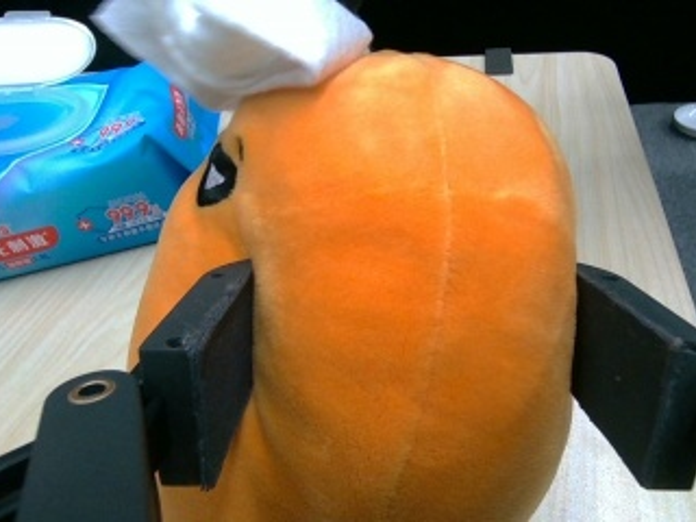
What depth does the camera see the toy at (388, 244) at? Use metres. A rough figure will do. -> 0.07 m or so.
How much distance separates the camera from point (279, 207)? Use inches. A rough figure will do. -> It's about 3 in away.
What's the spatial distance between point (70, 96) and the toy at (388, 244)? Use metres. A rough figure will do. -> It's about 0.28 m.
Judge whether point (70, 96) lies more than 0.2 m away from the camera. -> yep
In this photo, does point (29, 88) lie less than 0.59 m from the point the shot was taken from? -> yep
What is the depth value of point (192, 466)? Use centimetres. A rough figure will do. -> The camera is 7 cm from point (192, 466).
